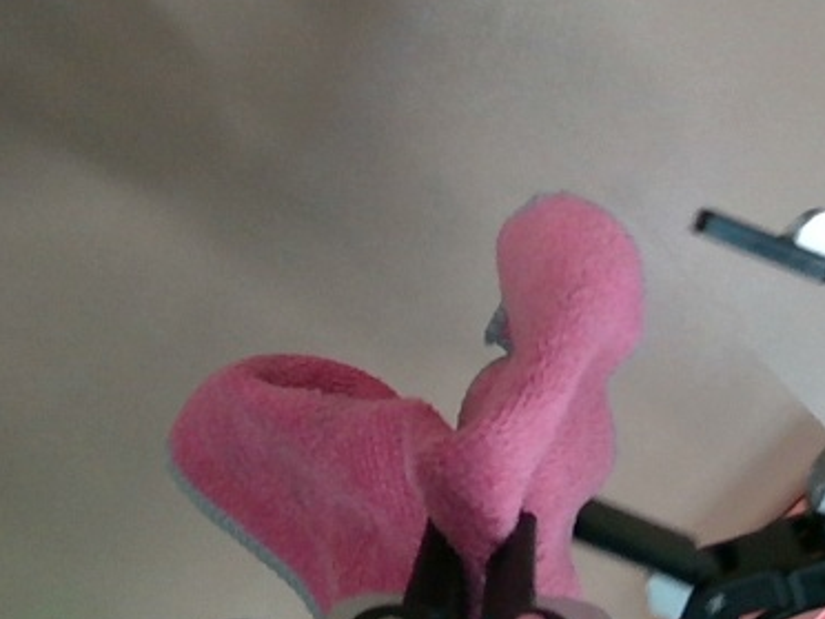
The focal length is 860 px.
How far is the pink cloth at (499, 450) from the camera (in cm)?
16.9
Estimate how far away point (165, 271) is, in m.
0.427
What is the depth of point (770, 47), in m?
0.543
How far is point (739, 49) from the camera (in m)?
0.532
